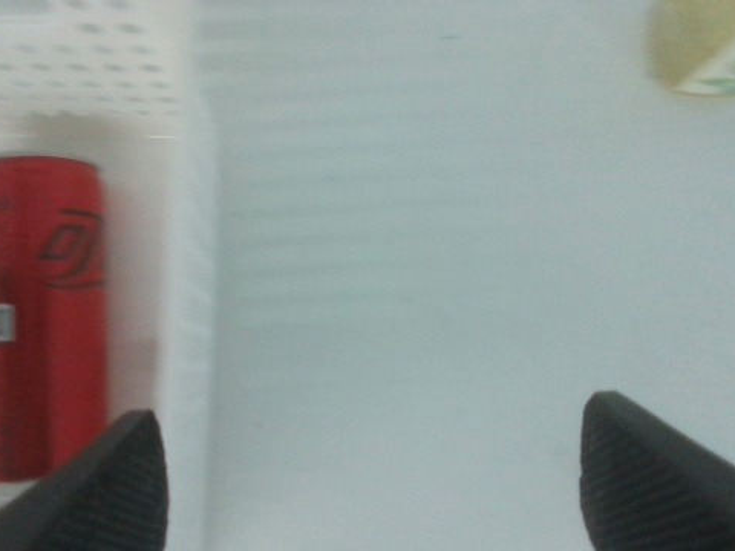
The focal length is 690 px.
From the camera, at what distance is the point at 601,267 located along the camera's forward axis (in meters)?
0.382

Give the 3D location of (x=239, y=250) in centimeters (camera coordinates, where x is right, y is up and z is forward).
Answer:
(-7.0, 1.4, 38.1)

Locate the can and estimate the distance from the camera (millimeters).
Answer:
(37, 314), 295 millimeters

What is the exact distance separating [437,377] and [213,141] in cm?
18.0

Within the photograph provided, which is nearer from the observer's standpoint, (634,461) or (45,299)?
(634,461)

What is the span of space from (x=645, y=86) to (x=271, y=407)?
0.279 metres

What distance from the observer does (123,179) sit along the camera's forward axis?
1.192 ft

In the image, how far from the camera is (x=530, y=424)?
366mm

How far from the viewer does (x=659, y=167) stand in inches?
15.49

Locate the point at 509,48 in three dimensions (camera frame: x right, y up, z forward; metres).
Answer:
(0.083, 0.133, 0.408)

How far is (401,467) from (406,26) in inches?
9.93

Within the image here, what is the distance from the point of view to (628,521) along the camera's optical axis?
0.103 metres

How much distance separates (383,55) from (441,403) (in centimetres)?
20.3

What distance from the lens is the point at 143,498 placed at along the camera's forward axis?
105mm

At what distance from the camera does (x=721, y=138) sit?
1.303 ft

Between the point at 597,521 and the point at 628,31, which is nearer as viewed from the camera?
the point at 597,521

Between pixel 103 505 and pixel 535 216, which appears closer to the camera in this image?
pixel 103 505

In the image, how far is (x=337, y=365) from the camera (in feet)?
1.216
